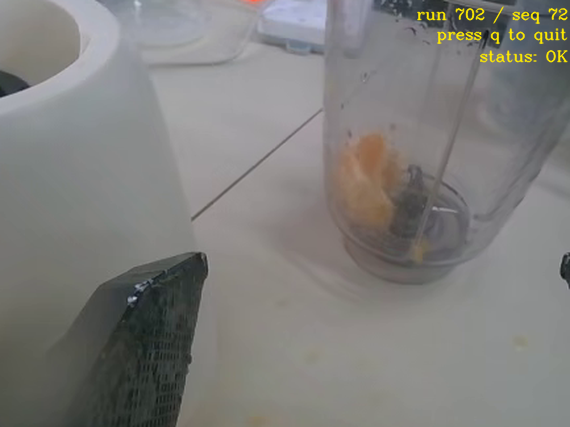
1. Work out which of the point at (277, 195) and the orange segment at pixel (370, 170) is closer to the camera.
The orange segment at pixel (370, 170).
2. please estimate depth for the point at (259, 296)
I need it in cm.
Approximately 28 centimeters.
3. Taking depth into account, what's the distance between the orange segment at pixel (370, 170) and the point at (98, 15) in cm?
Approximately 13 centimeters.
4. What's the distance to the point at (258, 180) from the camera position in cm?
Approximately 35 centimeters.
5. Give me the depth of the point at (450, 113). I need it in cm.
Approximately 20 centimeters.
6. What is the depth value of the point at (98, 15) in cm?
Approximately 17 centimeters.
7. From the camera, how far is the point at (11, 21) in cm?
Approximately 17 centimeters.
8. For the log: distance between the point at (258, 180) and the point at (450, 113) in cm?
Approximately 17 centimeters.
